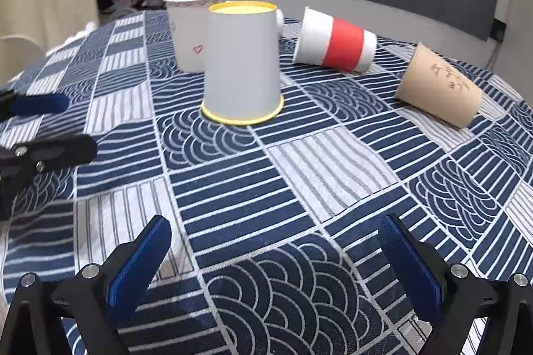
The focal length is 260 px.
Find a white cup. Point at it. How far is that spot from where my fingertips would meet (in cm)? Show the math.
Where the fingertips would meet: pixel (273, 215), depth ≈ 12.9 cm
White cup: pixel (243, 89), depth ≈ 19.6 cm
Forward = object depth - fingertip depth = 19.6 - 12.9 = 6.7 cm
Right of the fingertips ≈ -2.3 cm
Down from the fingertips ≈ -7.9 cm
Straight-line distance = √(forward² + right² + down²) = √(6.7² + (-2.3)² + (-7.9)²) = 10.6 cm
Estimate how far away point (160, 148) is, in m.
0.186
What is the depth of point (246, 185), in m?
0.164
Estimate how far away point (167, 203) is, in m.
0.149
